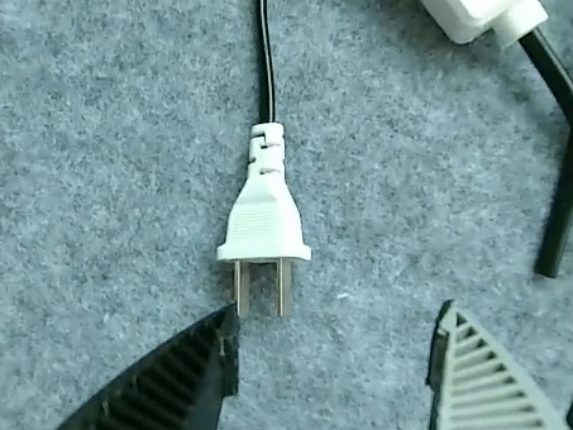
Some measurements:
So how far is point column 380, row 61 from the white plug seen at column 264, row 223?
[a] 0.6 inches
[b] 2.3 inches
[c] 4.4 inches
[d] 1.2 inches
b
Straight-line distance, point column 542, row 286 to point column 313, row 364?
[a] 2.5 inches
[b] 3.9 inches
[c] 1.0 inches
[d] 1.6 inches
a
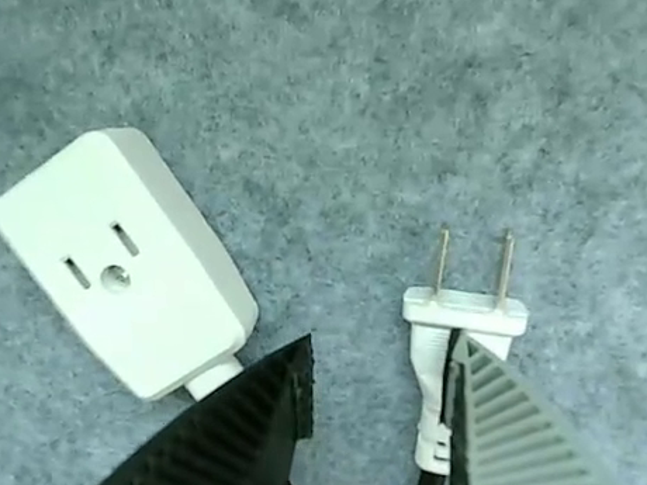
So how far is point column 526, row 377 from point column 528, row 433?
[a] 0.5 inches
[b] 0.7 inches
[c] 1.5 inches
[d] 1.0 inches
c
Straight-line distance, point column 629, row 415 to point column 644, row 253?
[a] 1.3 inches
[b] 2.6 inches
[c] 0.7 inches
a
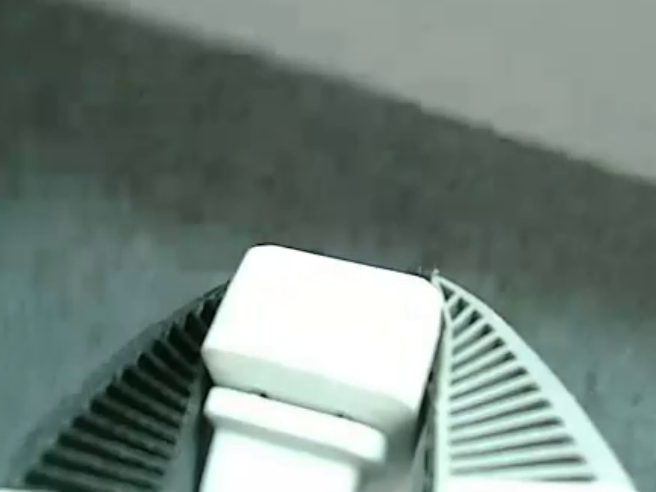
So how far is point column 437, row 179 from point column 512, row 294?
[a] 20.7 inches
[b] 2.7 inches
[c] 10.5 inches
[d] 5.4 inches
b
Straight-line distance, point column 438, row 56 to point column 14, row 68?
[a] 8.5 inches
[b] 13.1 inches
a
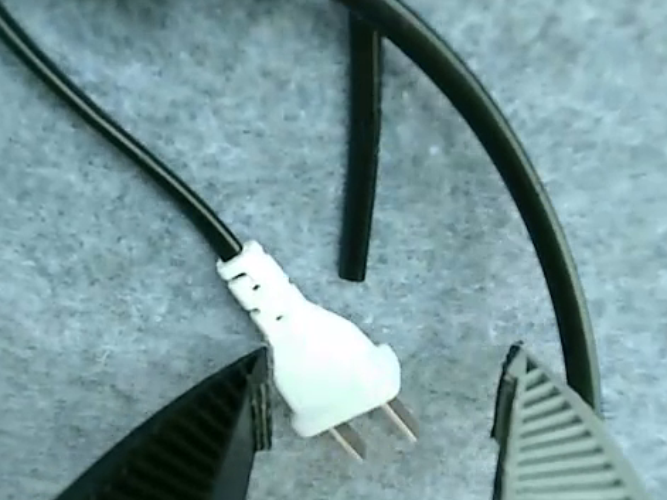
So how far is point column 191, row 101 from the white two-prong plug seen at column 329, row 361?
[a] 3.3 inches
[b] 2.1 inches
b
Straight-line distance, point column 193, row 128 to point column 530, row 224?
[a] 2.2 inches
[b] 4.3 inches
a
